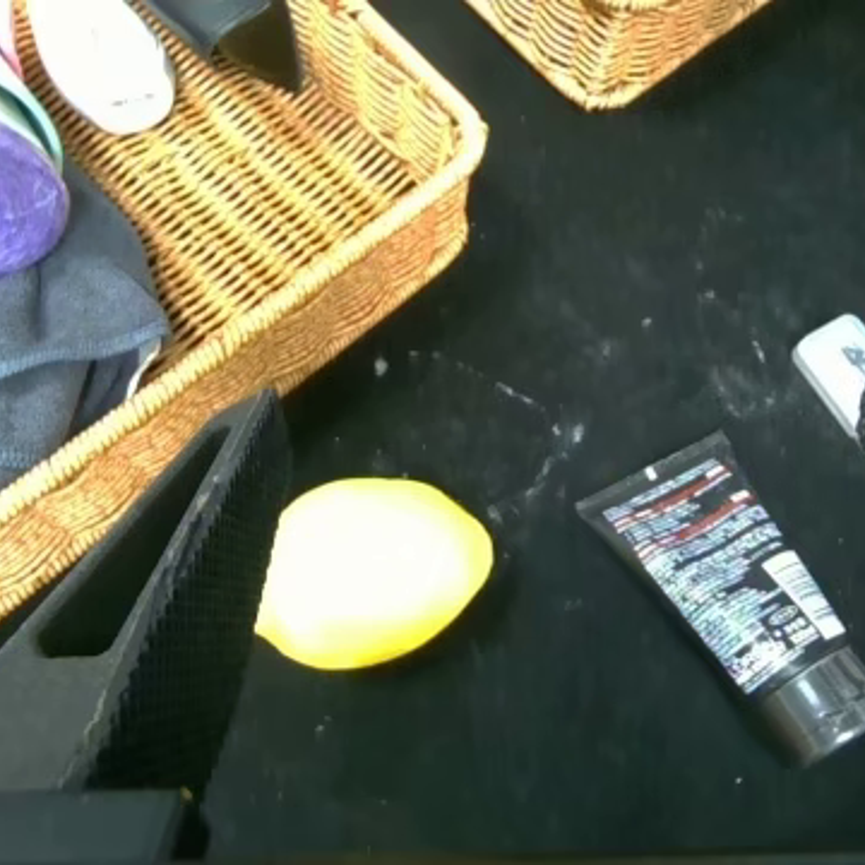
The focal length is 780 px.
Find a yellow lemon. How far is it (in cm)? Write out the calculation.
Location: (385, 551)
Opposite edges: (357, 667), (399, 482)
Apparent size = sqrt((399 - 357)**2 + (667 - 482)**2) = 190 px
Real size ~ 6.4 cm
Depth = focal length * real size / apparent size = 780 * 6.4 / 190 = 26.3 cm
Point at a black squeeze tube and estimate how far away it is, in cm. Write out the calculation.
Location: (683, 520)
Opposite edges: (646, 466), (826, 753)
Apparent size = sqrt((826 - 646)**2 + (753 - 466)**2) = 339 px
Real size ~ 12.9 cm
Depth = focal length * real size / apparent size = 780 * 12.9 / 339 = 29.7 cm
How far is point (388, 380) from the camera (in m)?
0.339
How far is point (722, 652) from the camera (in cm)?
28.8
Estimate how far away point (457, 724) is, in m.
0.294
